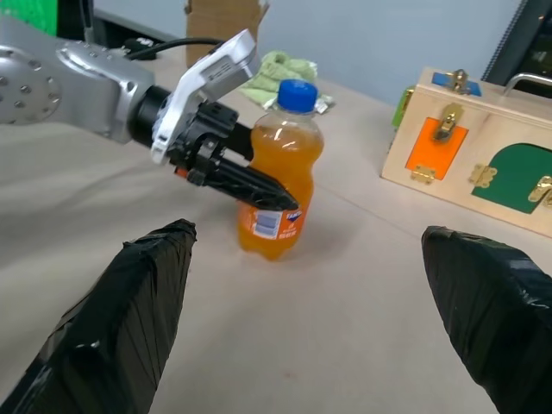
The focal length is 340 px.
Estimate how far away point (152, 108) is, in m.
0.240
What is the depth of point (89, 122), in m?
0.233
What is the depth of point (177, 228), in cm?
9.4
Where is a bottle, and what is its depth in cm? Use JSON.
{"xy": [286, 137], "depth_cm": 23.7}
